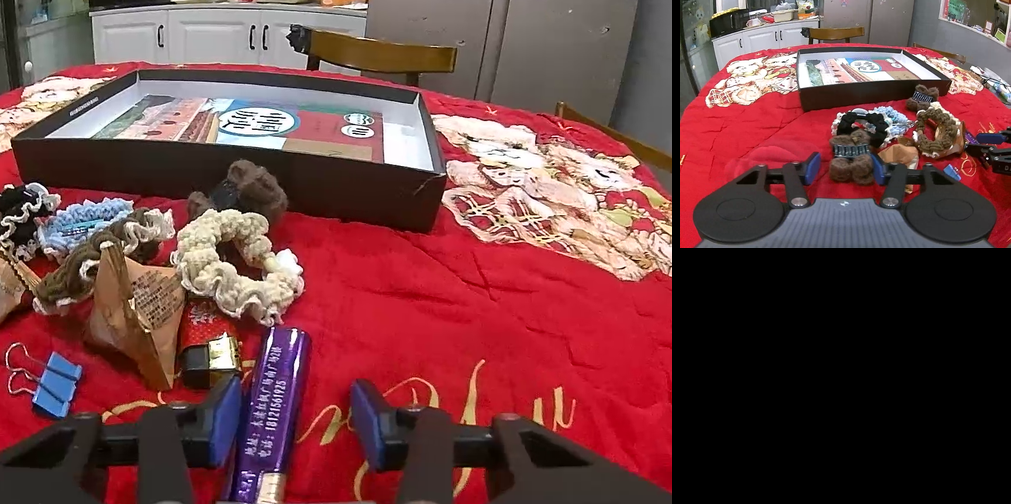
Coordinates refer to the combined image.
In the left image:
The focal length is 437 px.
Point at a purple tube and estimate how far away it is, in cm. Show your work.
Position in the image: (273, 414)
Endpoints: (247, 410), (295, 421)
Size in the image = sqrt((295 - 247)^2 + (421 - 410)^2) = 49 px
Actual size ≈ 1.8 cm
Depth = focal length * actual size / size in the image = 437 * 1.8 / 49 = 16.1 cm
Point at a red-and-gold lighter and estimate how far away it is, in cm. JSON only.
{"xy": [208, 350], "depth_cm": 17.1}
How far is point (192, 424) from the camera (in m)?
0.10
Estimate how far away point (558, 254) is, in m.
0.26
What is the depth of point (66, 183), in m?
0.29
